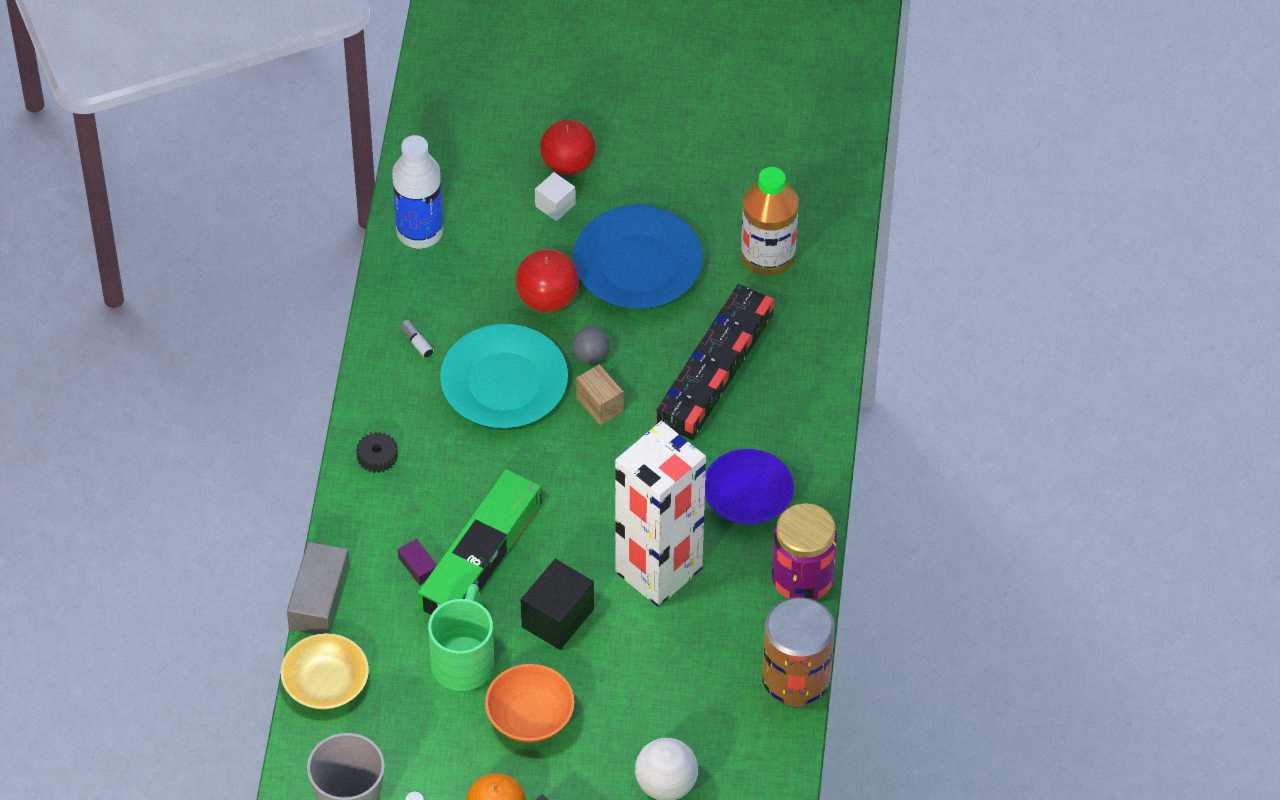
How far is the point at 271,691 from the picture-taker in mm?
5530

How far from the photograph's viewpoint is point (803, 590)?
4550mm

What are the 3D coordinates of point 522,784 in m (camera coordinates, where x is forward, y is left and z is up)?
(4.441, 0.125, -0.408)

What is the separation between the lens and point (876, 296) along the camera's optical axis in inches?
220.08

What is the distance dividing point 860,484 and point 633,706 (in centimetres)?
128.4

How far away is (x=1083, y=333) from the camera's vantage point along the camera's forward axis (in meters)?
5.875

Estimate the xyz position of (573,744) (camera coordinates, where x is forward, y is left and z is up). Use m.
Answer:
(4.470, 0.071, -0.368)

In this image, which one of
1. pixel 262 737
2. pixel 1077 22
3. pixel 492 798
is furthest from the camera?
pixel 1077 22

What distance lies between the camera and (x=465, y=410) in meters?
4.703

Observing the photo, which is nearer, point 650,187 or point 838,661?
point 650,187

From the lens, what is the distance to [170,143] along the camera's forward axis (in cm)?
606.1

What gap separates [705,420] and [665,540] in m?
0.275

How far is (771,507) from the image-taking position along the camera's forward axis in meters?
4.640

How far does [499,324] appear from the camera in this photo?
4770mm

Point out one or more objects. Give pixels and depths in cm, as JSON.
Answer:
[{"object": "bowl", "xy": [529, 702], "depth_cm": 449.5}, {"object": "block", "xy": [318, 588], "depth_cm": 453.5}]

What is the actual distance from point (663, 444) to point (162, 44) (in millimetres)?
1421

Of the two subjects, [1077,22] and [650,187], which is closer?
[650,187]

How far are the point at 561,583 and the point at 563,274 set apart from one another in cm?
41.4
